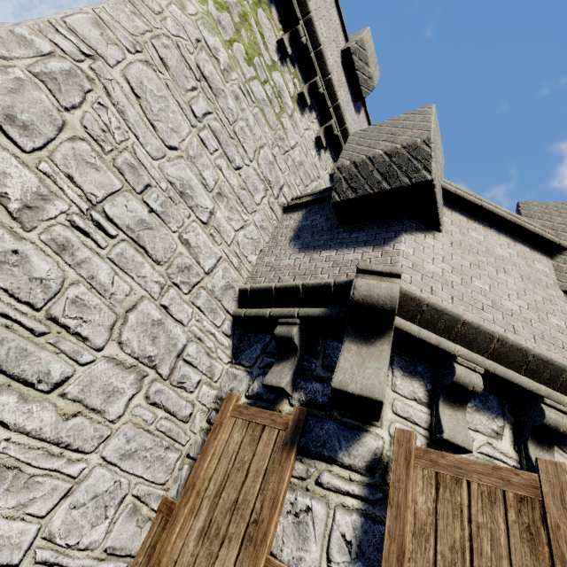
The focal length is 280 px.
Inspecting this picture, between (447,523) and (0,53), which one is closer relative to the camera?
(447,523)

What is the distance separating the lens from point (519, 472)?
202 cm

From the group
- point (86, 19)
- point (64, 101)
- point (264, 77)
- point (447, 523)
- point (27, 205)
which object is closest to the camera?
point (447, 523)

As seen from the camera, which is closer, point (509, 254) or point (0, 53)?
point (0, 53)

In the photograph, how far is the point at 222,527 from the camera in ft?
8.80

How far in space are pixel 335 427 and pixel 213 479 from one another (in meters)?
1.45

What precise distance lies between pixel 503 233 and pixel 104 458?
232 inches

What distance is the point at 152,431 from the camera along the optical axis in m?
3.10

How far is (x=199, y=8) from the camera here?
13.5 feet

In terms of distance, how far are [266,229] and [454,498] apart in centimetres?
421

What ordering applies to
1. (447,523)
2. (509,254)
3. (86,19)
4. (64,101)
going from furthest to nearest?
(509,254) > (86,19) > (64,101) > (447,523)

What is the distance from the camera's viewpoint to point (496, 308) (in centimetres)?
344

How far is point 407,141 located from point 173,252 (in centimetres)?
341

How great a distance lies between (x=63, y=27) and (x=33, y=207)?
190 cm

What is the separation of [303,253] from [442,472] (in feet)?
9.92

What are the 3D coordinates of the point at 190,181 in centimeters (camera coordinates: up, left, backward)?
(135, 122, -374)

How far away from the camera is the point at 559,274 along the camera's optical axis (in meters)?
4.15

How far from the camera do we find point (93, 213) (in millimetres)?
2742

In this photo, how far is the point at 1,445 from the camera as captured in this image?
2.12 m

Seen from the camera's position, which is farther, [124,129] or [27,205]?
[124,129]

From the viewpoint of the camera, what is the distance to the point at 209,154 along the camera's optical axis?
4035mm

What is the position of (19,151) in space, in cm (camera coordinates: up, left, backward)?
(108, 216, -231)

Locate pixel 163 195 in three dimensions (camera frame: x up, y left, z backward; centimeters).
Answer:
(105, 143, -338)
